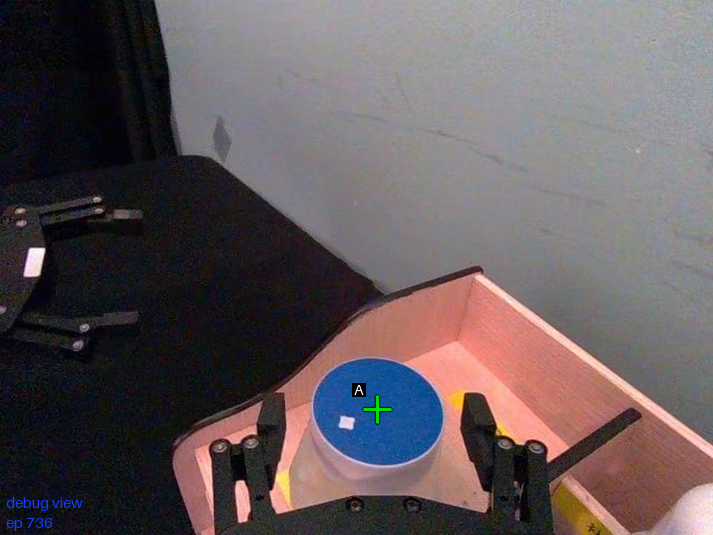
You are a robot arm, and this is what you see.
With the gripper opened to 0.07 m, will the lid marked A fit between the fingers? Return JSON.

{"estimate": true}

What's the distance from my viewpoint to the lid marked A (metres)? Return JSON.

{"estimate_m": 0.144}

